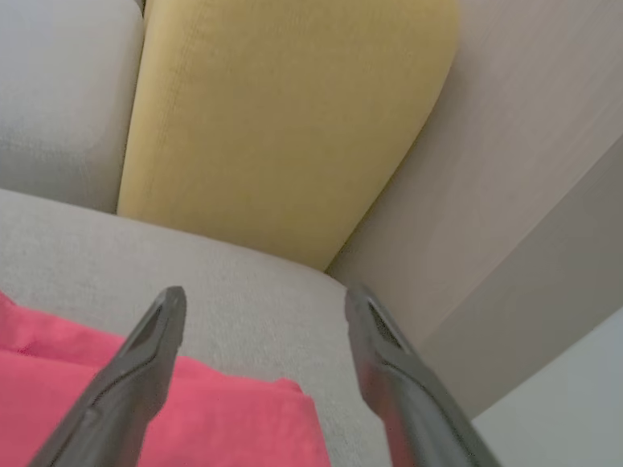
Prompt: Tell me how far into the scene the point at (354, 63) sits, measured from the camera.
Response: ~41.0 cm

Prompt: the depth at the point at (394, 244)?
Response: ~52.0 cm

Prompt: How far from the camera would you say the point at (185, 129) is?
Response: ~40.9 cm

Prompt: Of the two, the point at (295, 201) and the point at (81, 264), which one is farther back?
Response: the point at (295, 201)

Prompt: Looking at this photo, what's the depth of the point at (587, 29)?
Response: ~38.7 cm

Prompt: please estimate depth for the point at (344, 118)
Response: ~43.9 cm

Prompt: what is distance between the point at (295, 201) and the point at (354, 63)
Response: ~15.9 cm

